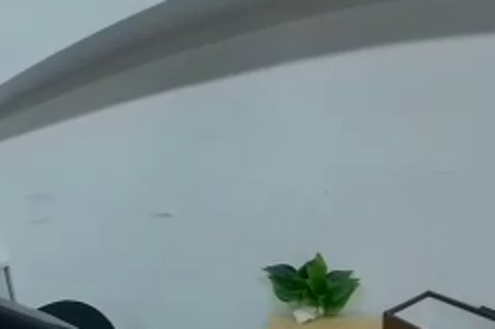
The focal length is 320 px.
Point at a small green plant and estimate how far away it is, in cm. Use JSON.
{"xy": [313, 286], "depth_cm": 66.3}
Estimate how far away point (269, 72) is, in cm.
71.9
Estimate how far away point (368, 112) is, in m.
0.627
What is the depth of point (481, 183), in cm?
52.9
